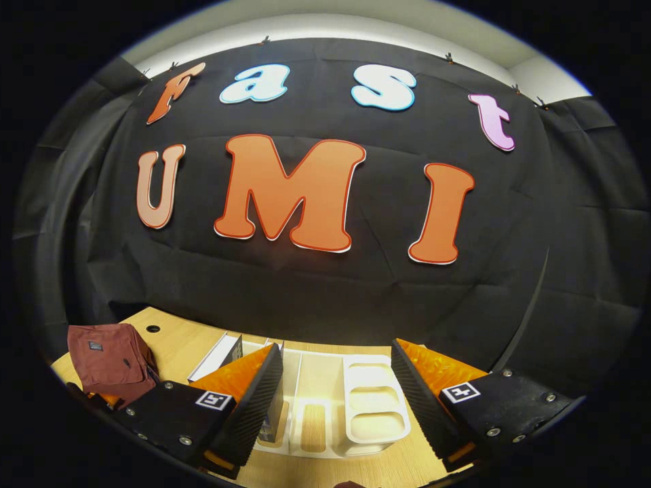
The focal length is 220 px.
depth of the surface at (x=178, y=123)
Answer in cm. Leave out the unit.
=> 46.6
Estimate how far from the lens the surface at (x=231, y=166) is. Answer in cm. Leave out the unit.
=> 48.9
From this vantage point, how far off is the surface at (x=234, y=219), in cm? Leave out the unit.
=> 51.3
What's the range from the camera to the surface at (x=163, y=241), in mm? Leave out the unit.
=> 549
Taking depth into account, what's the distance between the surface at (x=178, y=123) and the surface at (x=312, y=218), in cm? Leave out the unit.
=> 56.5
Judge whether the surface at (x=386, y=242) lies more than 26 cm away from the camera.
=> yes
